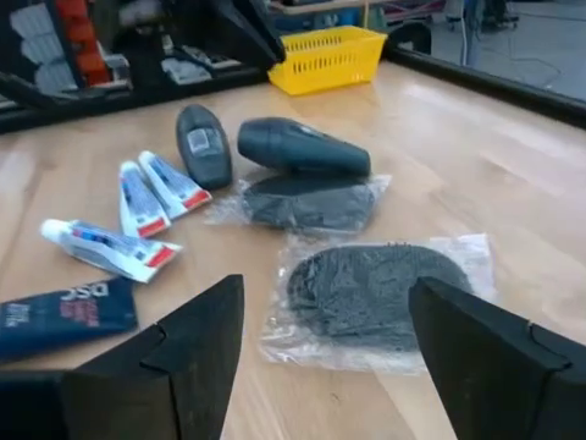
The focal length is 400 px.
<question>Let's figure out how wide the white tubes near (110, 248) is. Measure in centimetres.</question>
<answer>2.5 cm.</answer>
